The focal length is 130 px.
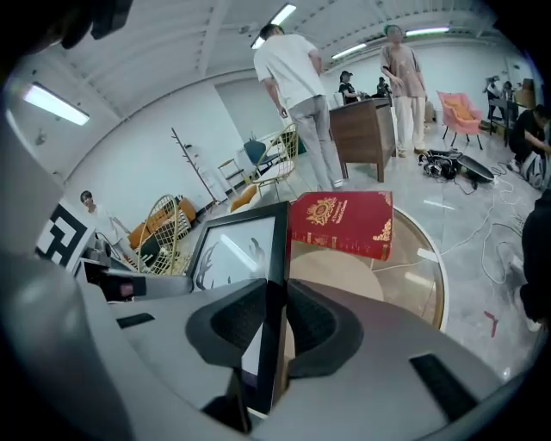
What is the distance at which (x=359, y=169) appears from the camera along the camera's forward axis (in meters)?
1.42

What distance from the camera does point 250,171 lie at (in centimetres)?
322.7

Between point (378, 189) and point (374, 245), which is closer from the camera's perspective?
point (374, 245)

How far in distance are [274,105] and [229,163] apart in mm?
2310

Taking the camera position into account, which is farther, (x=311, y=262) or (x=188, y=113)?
(x=188, y=113)

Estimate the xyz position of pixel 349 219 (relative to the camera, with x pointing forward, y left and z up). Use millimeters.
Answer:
(264, -160, -4)

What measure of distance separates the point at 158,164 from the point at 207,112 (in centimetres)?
158.2

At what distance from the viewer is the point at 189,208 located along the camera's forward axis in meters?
2.34

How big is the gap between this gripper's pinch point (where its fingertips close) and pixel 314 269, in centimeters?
47.8

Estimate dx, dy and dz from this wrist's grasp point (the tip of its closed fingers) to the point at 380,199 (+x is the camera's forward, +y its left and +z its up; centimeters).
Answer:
(15.2, -24.8, 9.5)

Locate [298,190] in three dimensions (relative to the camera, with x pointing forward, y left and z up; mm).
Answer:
(1647, -278, 340)

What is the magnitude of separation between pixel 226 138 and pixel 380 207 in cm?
343.2

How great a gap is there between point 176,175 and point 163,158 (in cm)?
48.0

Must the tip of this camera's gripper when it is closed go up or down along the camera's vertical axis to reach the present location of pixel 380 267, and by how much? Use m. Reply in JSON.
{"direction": "down", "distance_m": 0.202}

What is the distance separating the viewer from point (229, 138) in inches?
109.65

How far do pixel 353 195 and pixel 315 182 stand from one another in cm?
142.7

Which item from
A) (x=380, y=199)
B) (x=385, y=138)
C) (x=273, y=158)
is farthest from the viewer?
(x=273, y=158)

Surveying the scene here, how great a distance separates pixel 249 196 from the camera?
1291 millimetres

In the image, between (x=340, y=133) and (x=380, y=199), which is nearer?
(x=380, y=199)

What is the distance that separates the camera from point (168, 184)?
2.34 meters

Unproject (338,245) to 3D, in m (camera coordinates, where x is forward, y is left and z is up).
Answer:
(0.239, -0.121, -0.054)

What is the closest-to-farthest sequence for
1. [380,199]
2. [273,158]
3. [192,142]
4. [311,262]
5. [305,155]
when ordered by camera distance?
[380,199], [311,262], [273,158], [192,142], [305,155]

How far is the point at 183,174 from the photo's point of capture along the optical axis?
8.097 feet

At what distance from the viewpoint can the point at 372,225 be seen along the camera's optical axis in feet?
0.73

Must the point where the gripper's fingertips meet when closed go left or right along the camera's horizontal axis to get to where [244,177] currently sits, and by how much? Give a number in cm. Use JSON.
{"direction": "left", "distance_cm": 75.5}

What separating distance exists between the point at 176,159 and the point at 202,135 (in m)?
0.79

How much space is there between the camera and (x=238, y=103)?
8.756 feet
